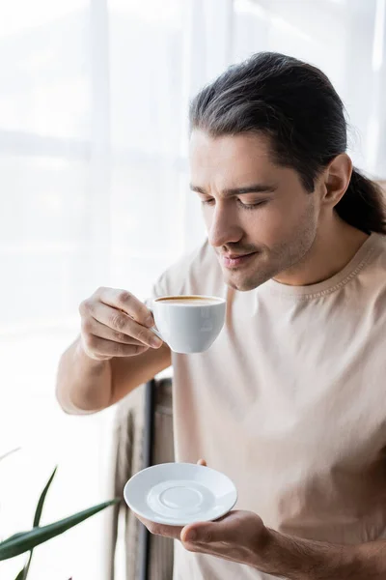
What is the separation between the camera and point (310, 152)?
3.28 ft

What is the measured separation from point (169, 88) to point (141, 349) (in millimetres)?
903

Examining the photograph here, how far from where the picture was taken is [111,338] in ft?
3.06

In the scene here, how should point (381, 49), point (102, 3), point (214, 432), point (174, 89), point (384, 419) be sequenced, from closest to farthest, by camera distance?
point (384, 419)
point (214, 432)
point (102, 3)
point (174, 89)
point (381, 49)

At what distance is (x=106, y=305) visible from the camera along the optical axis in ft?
3.01

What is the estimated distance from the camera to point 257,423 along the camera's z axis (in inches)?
42.8

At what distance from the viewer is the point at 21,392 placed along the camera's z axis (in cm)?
137

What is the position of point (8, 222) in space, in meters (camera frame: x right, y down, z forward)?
(-0.41, -0.15, 1.26)

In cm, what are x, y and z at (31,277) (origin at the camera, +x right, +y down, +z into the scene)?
(-37, -3, 133)

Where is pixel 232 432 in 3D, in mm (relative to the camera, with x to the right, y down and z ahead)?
(76, 277, 1118)

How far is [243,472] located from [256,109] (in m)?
0.66

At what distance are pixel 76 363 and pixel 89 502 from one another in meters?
0.63

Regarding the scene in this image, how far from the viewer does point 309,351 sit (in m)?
1.08

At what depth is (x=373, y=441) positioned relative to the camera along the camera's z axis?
98cm

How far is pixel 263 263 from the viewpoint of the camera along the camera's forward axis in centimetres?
101

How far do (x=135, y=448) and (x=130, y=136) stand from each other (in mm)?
797

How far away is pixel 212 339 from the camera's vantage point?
86 centimetres

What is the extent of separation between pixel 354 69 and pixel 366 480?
5.83ft

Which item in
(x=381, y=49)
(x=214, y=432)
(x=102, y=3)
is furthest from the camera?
(x=381, y=49)

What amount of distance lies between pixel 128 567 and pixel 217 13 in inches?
61.3

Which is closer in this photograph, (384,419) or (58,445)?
(384,419)

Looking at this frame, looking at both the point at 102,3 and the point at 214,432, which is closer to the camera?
the point at 214,432

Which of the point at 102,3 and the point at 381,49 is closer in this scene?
the point at 102,3
